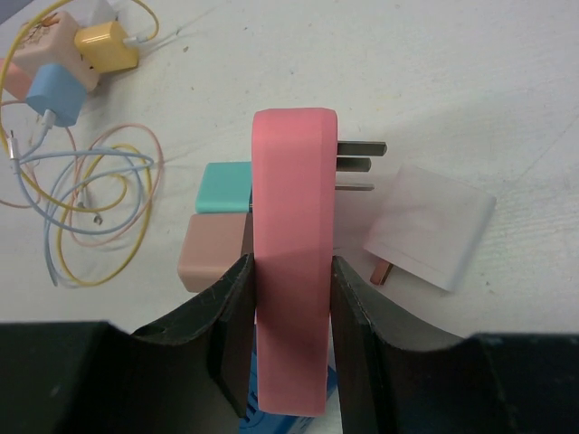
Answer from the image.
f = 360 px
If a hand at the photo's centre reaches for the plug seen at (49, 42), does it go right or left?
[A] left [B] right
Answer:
A
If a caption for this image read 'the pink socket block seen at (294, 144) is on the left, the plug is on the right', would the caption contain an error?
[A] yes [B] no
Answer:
A
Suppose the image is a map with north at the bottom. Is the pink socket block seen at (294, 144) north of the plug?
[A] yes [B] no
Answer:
A
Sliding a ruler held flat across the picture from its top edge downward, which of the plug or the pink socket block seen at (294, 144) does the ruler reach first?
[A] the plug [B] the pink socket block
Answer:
A
